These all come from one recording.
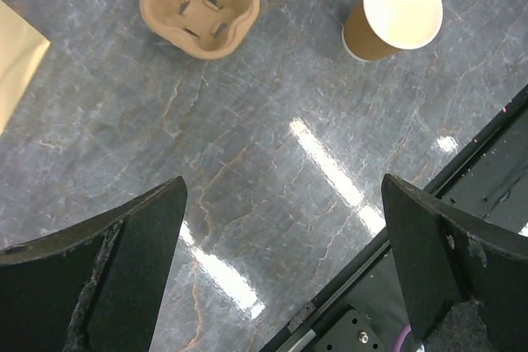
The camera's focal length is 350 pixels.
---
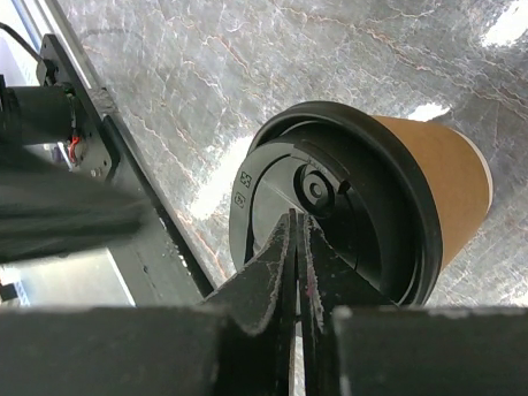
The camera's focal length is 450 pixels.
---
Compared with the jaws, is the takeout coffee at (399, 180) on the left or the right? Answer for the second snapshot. right
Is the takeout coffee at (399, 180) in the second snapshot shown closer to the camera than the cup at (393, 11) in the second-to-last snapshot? yes
